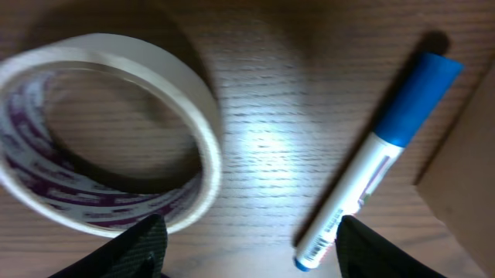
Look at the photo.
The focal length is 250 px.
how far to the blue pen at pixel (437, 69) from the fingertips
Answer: 9 cm
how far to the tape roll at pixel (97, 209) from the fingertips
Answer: 8 cm
